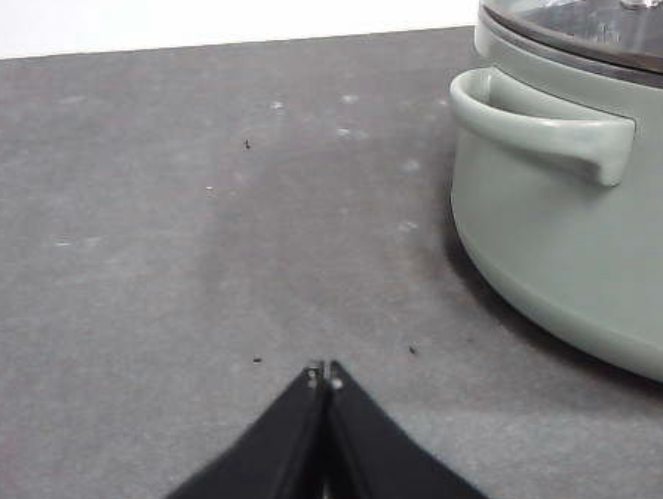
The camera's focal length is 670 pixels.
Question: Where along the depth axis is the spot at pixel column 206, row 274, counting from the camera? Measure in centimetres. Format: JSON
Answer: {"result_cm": 36.7}

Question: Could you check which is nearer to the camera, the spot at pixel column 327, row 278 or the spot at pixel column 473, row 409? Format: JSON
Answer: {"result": "spot at pixel column 473, row 409"}

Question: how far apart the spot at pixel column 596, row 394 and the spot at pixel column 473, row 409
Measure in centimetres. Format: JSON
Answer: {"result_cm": 5.3}

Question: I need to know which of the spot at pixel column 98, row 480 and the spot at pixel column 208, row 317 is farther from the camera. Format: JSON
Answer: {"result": "spot at pixel column 208, row 317"}

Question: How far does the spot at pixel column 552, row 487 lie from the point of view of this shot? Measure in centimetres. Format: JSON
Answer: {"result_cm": 24.7}

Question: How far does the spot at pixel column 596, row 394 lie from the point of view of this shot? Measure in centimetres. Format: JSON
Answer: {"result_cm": 28.4}

